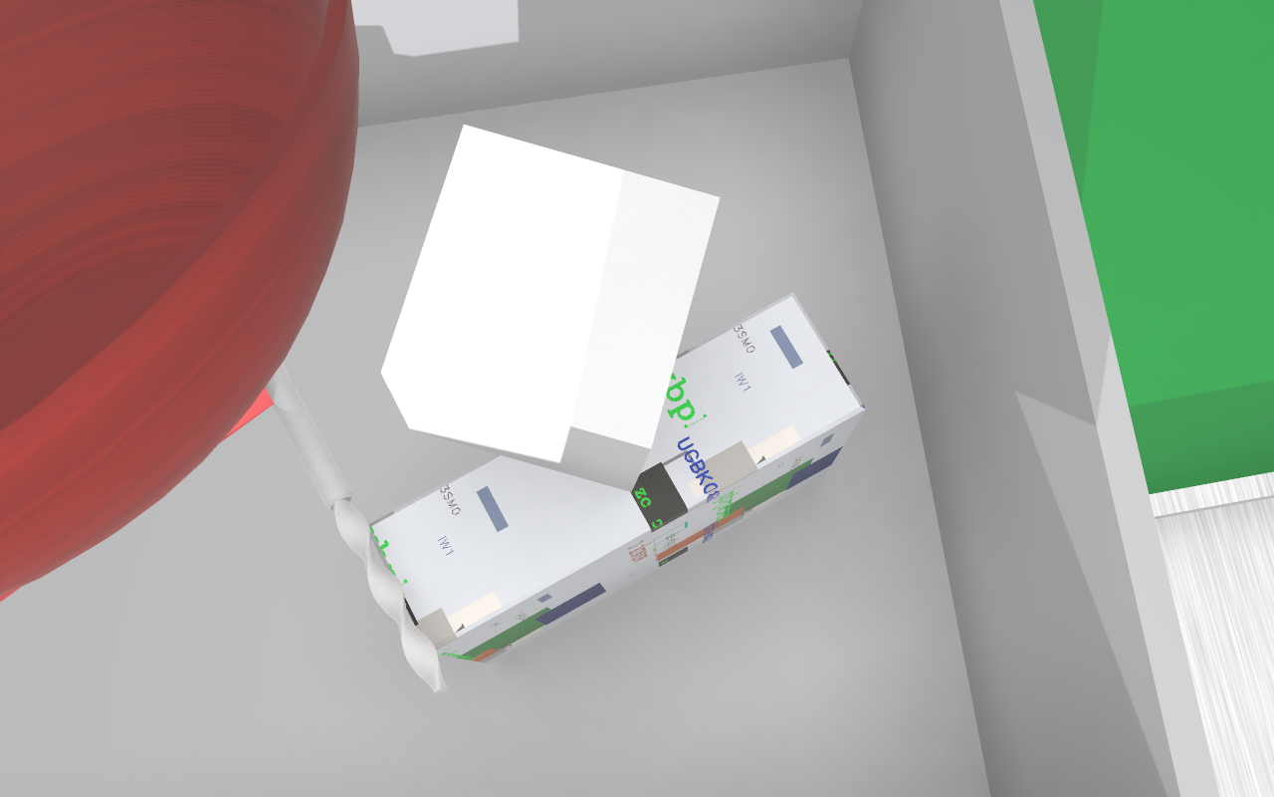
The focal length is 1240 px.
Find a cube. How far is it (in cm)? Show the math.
Pixel: (548, 308)
Edges: (415, 270), (679, 346)
Span in pixels = sqrt((679 - 415)^2 + (346 - 270)^2) = 275 px
True span ≈ 4.2 cm
Distance = focal length * true span / span in pixels = 1240 * 4.2 / 275 = 18.9 cm
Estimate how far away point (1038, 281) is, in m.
0.199
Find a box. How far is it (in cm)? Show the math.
Pixel: (599, 539)
Edges: (406, 606), (839, 368)
Span in pixels = sqrt((839 - 406)^2 + (606 - 368)^2) = 494 px
True span ≈ 9.1 cm
Distance = focal length * true span / span in pixels = 1240 * 9.1 / 494 = 22.8 cm
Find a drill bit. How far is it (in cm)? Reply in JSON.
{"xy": [351, 524], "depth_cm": 22.7}
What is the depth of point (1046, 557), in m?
0.215
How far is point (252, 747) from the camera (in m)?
0.290
